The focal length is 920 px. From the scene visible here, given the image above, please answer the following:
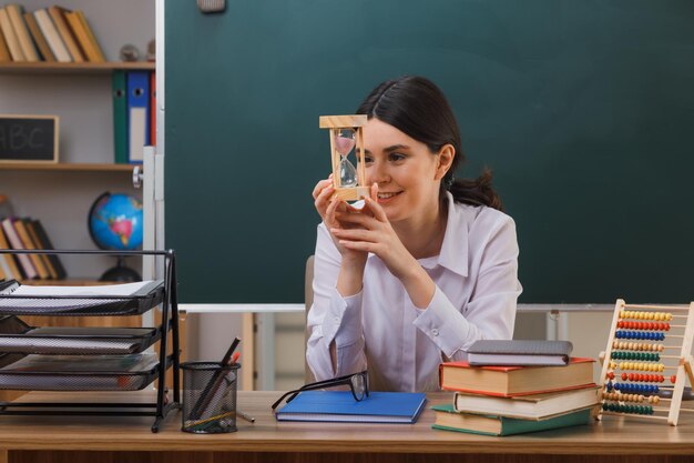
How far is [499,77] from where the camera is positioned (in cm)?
295

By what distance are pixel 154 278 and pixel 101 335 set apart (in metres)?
1.61

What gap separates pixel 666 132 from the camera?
2.95 meters

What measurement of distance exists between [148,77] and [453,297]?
8.52ft

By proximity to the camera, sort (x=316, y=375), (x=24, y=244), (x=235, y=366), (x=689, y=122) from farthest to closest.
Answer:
1. (x=24, y=244)
2. (x=689, y=122)
3. (x=316, y=375)
4. (x=235, y=366)

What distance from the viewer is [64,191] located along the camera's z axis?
182 inches

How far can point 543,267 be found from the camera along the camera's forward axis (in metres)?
2.95

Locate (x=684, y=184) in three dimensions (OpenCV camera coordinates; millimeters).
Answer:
(1077, -149, 2943)

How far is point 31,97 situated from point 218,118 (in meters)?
2.01

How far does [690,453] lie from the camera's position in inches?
50.4

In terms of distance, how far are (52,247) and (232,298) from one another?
197 cm

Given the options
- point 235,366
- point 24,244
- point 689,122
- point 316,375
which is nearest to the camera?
point 235,366

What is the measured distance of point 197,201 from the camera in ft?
9.82

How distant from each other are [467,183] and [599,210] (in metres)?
0.80

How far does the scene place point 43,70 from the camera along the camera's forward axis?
4.44 meters

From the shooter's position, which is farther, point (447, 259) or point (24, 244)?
point (24, 244)

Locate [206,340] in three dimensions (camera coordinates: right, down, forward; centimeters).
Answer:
(-70, 55, 464)

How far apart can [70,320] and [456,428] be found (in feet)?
9.93

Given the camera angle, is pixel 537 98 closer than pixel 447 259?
No

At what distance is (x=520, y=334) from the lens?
119 inches

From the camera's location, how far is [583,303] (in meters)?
2.95

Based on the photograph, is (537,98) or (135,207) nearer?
(537,98)

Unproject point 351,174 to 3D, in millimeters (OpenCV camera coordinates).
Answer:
(9, -105, 1714)
